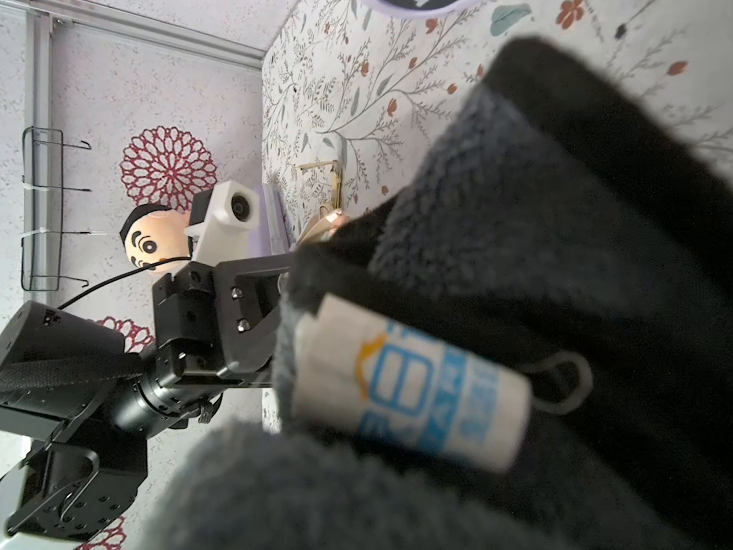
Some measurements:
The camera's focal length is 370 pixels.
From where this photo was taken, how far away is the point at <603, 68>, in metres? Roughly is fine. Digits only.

0.20

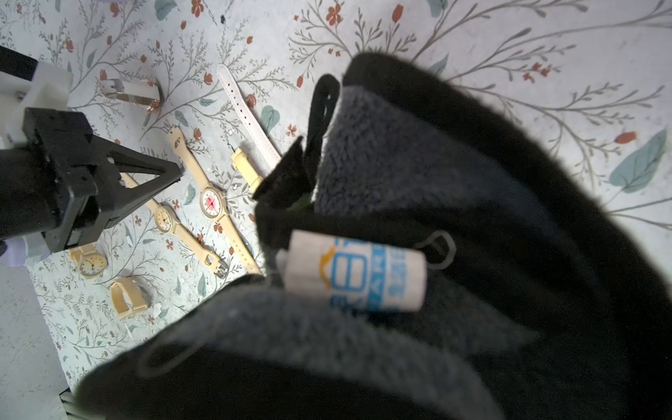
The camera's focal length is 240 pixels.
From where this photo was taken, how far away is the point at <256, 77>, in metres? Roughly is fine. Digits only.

0.21

